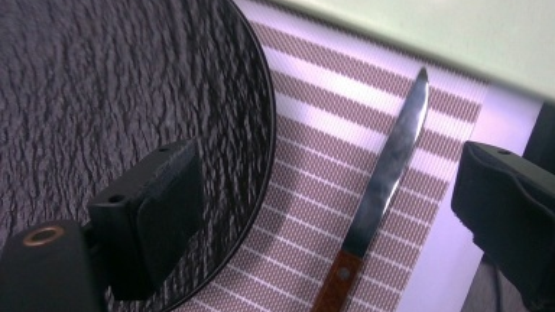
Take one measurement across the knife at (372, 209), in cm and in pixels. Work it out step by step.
Physical span: about 1.3 cm
Edges: (360, 204), (384, 215)
Span in pixels = sqrt((384 - 360)^2 + (215 - 204)^2) = 26 px
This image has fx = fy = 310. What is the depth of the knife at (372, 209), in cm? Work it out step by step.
Distance from the camera = focal length * physical span / span in pixels = 310 * 1.3 / 26 = 15.5 cm
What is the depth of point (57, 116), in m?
0.179
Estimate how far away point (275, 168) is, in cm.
17.7
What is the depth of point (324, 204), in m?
0.173
